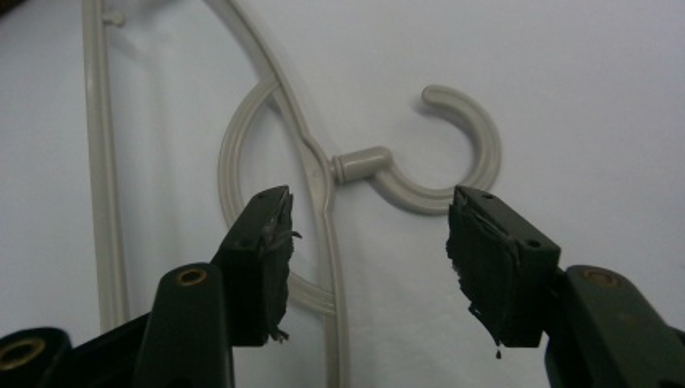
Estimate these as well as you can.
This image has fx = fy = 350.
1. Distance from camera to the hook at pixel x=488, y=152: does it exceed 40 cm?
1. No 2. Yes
1
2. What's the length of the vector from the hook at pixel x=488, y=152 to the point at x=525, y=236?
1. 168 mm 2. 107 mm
2
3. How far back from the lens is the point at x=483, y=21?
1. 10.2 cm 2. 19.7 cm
2
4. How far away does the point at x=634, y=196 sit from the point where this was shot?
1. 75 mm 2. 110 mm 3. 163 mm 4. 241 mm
3
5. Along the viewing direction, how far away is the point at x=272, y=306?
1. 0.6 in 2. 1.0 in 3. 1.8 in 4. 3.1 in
4
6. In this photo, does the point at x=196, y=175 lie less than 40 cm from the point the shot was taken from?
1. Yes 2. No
1
